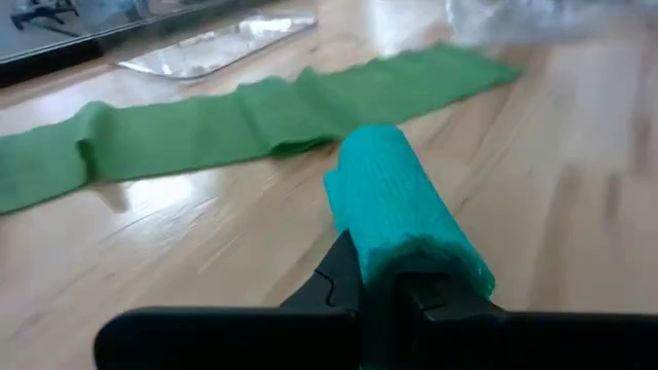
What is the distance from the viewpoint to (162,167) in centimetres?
21.2

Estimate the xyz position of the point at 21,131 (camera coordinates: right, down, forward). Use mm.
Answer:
(-240, -44, 255)

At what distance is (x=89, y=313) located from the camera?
0.137 m

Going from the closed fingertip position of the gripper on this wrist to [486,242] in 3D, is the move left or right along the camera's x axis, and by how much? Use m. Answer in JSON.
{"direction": "right", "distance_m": 0.064}

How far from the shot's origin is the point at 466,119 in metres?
0.242

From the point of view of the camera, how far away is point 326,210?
178 mm

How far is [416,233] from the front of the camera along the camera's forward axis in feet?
0.281

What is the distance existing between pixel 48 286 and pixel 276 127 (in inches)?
5.78

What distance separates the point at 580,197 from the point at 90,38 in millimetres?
472

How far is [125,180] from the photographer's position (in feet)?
0.669

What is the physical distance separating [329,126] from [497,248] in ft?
0.431

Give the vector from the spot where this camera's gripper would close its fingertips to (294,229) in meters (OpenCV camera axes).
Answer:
(-0.028, 0.002, 0.058)

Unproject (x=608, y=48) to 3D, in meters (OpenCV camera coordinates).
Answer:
(0.279, -0.140, 0.332)

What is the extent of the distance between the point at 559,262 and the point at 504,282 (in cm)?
3.0

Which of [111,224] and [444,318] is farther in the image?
[111,224]

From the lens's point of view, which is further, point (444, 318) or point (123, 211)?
point (123, 211)

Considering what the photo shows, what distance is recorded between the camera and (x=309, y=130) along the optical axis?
8.96 inches

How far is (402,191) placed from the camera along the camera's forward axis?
0.345 ft

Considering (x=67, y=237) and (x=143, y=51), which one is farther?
(x=143, y=51)

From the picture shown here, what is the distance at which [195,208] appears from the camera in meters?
0.183

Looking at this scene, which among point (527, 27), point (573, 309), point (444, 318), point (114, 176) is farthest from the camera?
point (527, 27)

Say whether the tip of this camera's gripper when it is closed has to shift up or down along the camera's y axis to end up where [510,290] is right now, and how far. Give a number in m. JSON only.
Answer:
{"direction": "down", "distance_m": 0.024}

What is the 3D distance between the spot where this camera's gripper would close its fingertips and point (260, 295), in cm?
5.7

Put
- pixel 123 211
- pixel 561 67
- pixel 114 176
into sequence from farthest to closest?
pixel 561 67, pixel 114 176, pixel 123 211

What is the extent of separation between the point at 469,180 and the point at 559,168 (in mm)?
57

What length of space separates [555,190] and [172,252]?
0.669ft

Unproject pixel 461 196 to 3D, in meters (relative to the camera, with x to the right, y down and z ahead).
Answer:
(0.071, 0.005, 0.181)
